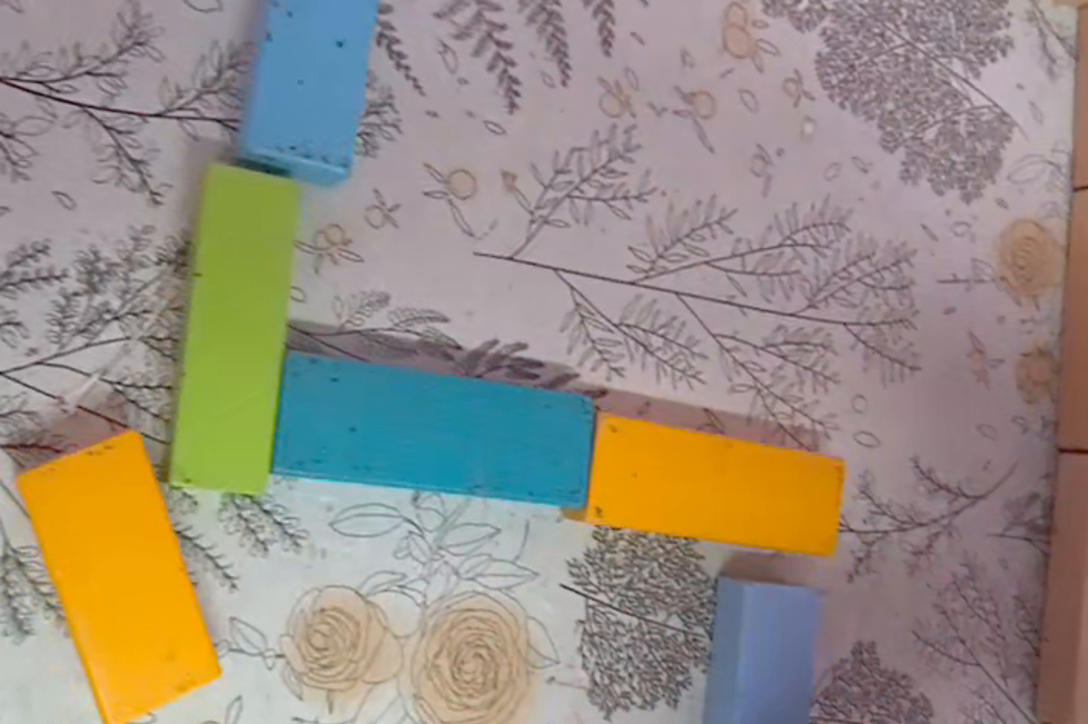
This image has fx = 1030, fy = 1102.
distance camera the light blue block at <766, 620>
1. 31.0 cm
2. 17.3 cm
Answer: 1.
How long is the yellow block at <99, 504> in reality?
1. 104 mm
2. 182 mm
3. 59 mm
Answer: 3.
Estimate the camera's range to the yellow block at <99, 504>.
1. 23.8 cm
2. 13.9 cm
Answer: 1.
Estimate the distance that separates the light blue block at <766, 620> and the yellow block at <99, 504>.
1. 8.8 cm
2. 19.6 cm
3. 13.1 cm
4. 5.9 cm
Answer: 2.
